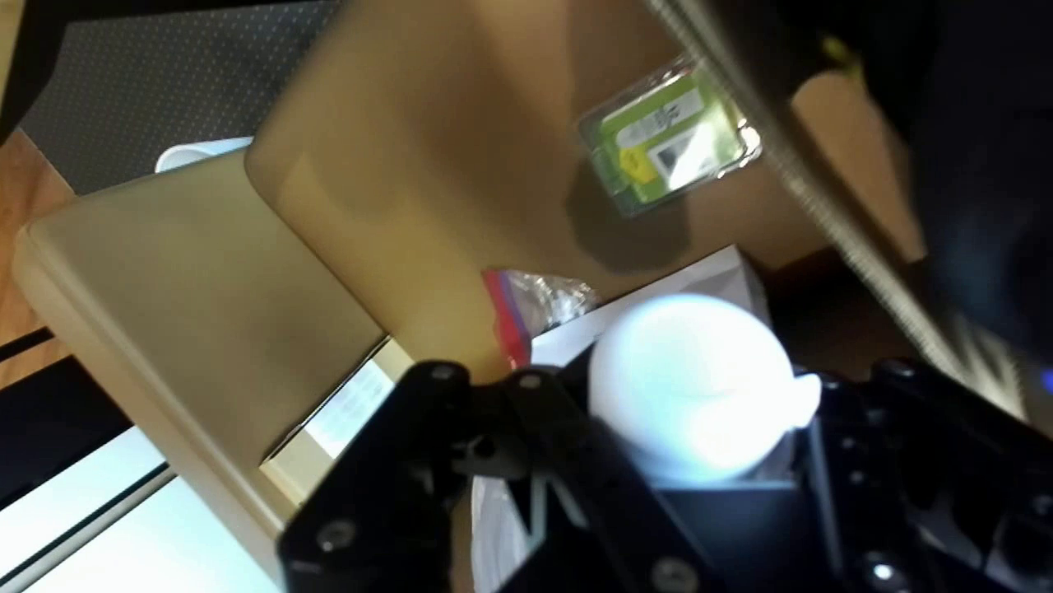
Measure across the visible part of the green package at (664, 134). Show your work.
True size: about 9.4 cm
Endpoints: (634, 84), (694, 184)
Size in pixels = sqrt((694 - 634)^2 + (184 - 84)^2) = 117 px
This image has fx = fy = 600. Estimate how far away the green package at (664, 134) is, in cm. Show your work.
Distance from the camera = focal length * true size / size in pixels = 600 * 9.4 / 117 = 48.2 cm
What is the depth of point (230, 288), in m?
0.70
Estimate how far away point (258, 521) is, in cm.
64.9
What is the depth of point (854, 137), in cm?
27.7
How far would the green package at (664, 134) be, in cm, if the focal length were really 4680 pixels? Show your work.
Distance from the camera = focal length * true size / size in pixels = 4680 * 9.4 / 117 = 376.0 cm
